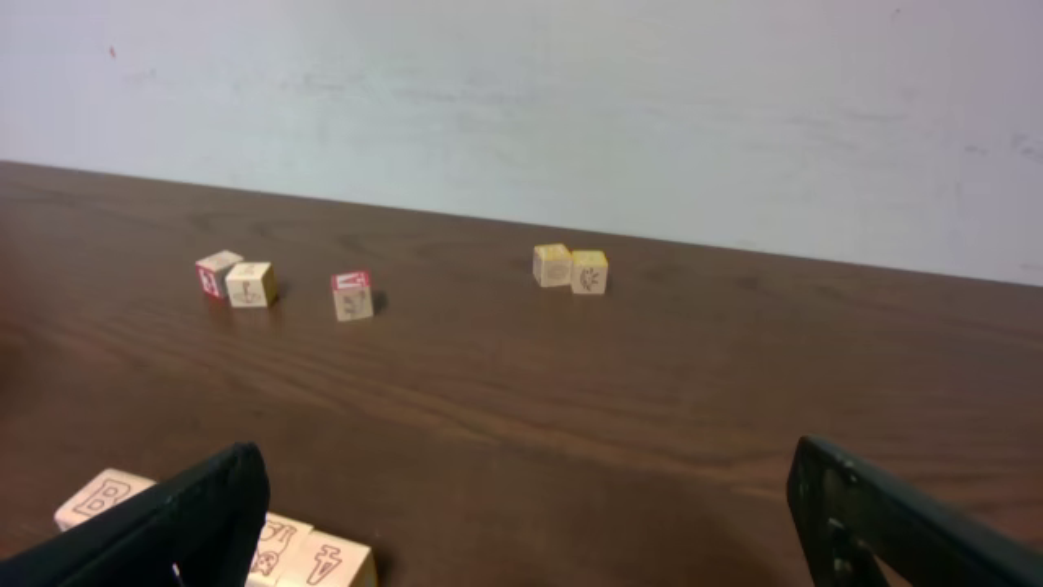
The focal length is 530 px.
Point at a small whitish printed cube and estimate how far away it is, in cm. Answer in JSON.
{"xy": [114, 486], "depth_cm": 25.5}
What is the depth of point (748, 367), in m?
0.395
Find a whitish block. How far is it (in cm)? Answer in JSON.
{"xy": [251, 276], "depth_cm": 43.4}
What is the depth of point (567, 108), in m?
0.543
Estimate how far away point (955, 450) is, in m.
0.328
